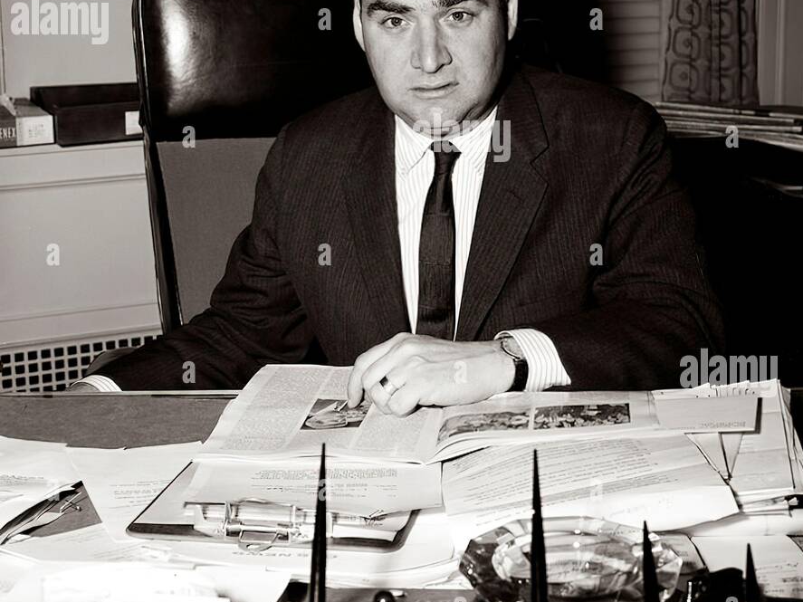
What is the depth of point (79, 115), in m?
2.863
